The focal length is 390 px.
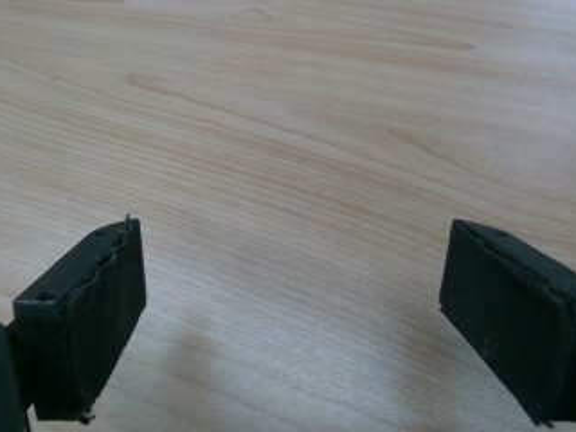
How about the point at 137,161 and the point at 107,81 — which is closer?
the point at 137,161

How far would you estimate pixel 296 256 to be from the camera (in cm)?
12.8

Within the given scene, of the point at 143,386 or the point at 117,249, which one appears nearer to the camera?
the point at 117,249

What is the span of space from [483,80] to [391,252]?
93 mm

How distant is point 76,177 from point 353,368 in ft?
0.395

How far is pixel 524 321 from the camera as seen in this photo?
72mm

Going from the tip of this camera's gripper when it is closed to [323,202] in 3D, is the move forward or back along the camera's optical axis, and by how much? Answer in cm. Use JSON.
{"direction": "forward", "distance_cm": 2.6}

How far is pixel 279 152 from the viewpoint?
0.492 feet

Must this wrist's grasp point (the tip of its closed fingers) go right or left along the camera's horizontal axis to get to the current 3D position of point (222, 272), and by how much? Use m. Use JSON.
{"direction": "left", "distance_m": 0.022}

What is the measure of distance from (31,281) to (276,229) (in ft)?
0.273

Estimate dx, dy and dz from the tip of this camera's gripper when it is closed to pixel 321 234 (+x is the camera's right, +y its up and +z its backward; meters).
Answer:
(0.010, 0.000, -0.019)

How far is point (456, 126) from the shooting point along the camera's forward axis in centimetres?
15.6

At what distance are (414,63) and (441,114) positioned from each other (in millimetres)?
31

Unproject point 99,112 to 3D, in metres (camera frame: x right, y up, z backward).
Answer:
(-0.081, 0.044, -0.162)

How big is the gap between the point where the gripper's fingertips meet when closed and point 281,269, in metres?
0.017

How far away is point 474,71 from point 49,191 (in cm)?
18.0

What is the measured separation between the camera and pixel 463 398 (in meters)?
0.107

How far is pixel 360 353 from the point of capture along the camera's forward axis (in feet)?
0.371

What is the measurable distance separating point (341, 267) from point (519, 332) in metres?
0.059

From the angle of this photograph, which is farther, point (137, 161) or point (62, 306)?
point (137, 161)

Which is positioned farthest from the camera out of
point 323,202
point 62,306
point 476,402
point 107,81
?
point 107,81

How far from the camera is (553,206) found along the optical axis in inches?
5.43

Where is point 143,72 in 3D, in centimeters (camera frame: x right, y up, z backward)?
(-6.6, 6.5, -17.4)

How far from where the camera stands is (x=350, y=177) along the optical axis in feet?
0.471

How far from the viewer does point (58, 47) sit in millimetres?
185

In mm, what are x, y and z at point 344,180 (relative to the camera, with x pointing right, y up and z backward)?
(20, 13, -143)

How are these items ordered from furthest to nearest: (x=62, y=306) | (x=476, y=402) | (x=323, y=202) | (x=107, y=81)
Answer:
1. (x=107, y=81)
2. (x=323, y=202)
3. (x=476, y=402)
4. (x=62, y=306)
